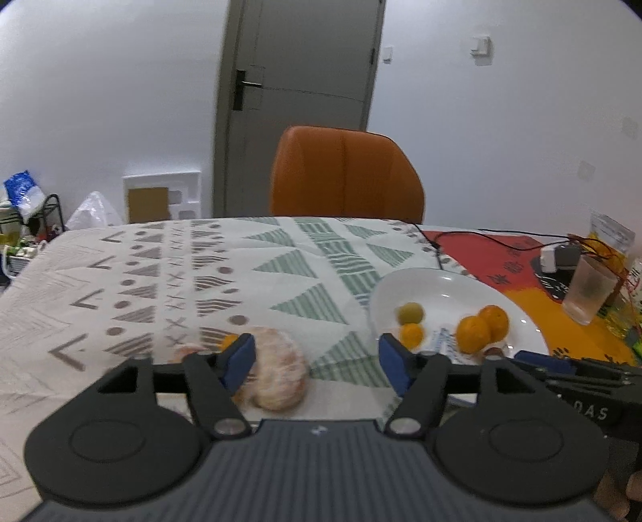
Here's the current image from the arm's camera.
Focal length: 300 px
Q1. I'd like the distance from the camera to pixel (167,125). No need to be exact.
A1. I'd say 132 cm.

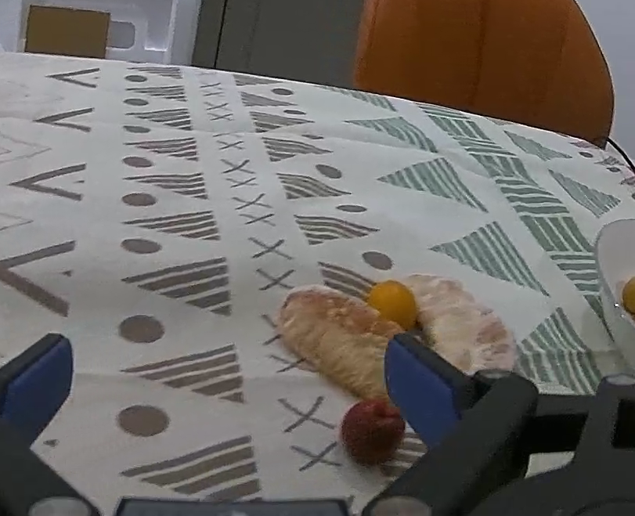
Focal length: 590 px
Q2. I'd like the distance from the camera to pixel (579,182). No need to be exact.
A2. I'd say 50 cm.

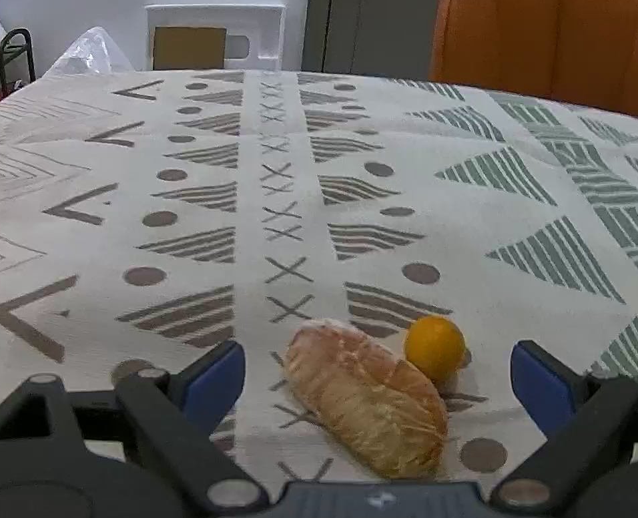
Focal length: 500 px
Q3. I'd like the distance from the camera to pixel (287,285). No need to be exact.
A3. I'd say 21 cm.

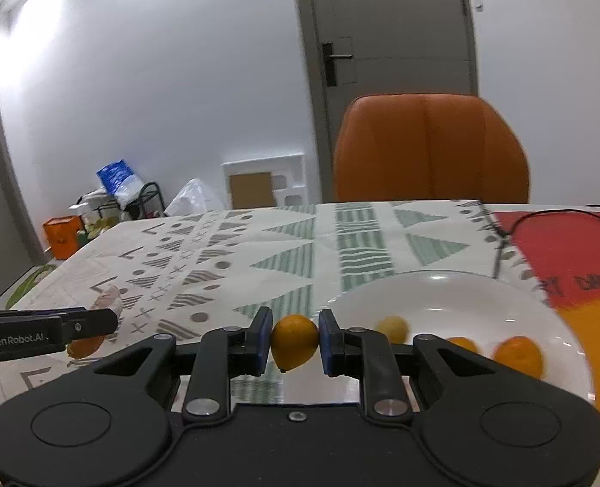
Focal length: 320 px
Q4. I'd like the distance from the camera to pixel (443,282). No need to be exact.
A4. I'd say 25 cm.

